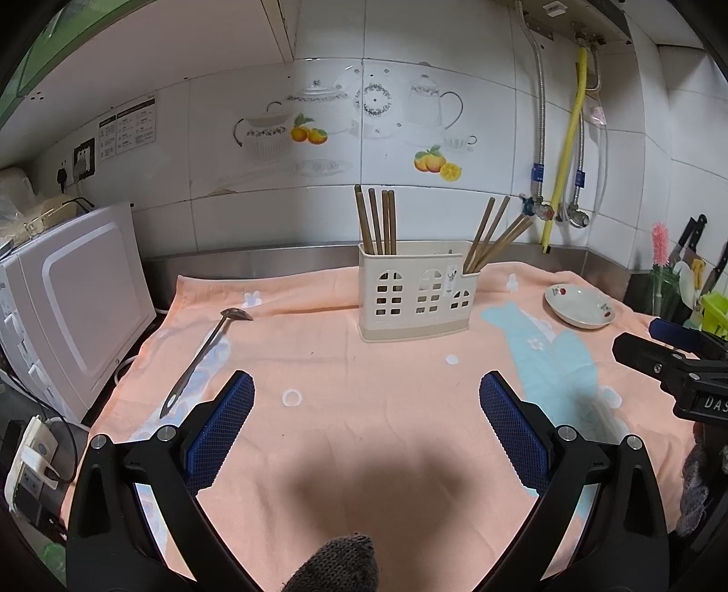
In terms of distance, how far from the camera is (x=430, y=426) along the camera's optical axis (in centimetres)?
28.9

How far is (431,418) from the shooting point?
0.980 ft

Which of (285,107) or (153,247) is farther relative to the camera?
(153,247)

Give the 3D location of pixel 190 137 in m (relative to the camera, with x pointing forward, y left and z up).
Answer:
(0.382, 0.325, 0.289)

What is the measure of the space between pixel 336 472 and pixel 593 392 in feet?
1.240

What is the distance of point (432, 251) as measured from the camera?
44.5cm

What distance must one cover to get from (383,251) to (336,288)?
15.8 centimetres

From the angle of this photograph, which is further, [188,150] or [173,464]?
[188,150]

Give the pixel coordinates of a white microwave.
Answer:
(77,296)

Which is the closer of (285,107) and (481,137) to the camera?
(285,107)

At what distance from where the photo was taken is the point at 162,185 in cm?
40.8

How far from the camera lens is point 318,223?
0.503m

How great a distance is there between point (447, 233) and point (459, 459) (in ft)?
1.409

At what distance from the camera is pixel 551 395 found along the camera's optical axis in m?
0.313

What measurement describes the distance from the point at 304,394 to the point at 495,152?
559 mm

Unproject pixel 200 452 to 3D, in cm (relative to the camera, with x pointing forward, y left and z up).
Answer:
(6.2, 4.9, -4.7)

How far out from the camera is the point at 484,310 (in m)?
0.529

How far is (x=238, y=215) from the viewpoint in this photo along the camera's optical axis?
0.470 m
